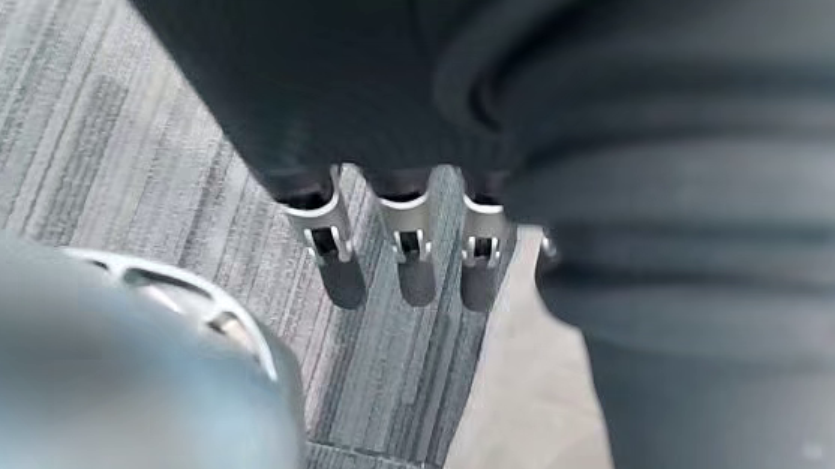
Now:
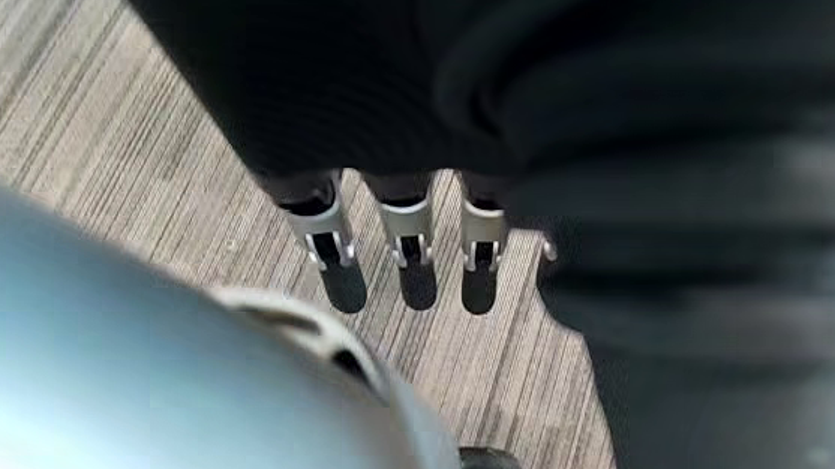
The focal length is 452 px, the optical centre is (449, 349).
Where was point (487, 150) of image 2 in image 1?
on the gripper
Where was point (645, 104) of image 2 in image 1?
on the gripper
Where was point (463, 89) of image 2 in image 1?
on the gripper
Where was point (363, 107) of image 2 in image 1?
on the gripper
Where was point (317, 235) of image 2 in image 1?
on the gripper
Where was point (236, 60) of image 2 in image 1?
on the gripper
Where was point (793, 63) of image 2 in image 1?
on the gripper
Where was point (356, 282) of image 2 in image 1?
on the gripper
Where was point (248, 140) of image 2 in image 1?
on the gripper
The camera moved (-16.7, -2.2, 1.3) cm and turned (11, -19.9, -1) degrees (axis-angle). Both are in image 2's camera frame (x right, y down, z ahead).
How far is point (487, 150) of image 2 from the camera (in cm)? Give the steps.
Match in image 1: it moves with the camera, so can't triangulate
Estimated depth ~ 7.5 cm
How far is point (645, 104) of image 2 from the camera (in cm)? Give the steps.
Match in image 1: it moves with the camera, so can't triangulate
Estimated depth ~ 5.0 cm
